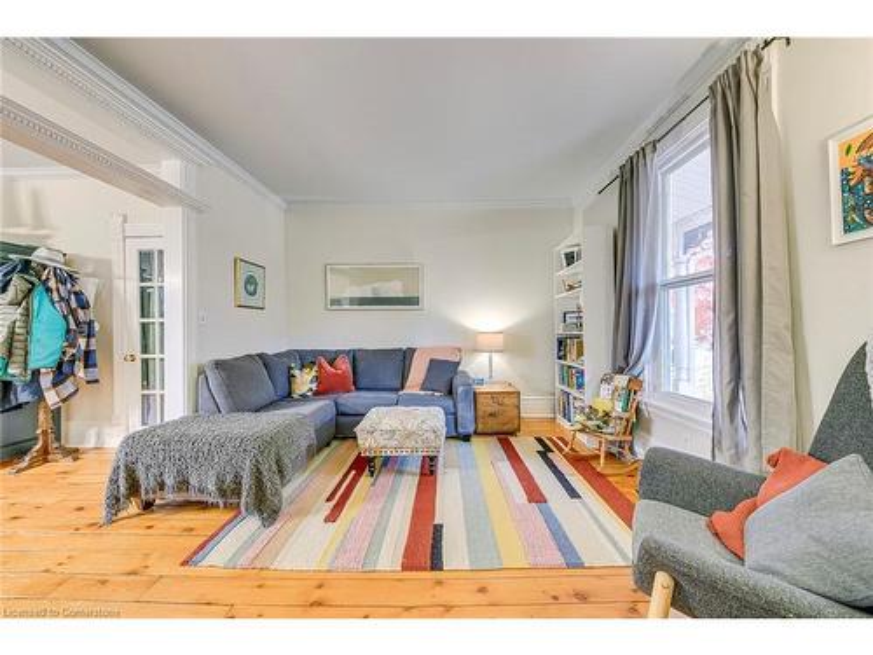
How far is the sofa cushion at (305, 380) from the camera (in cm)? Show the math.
Edge pixels: (305, 364), (305, 397)
Real size ~ 33.7 cm
Size in the image = 397 - 364 = 33 px
Focal length ~ 380 px
Distance = focal length * real size / size in the image = 380 * 33.7 / 33 = 388.1 cm
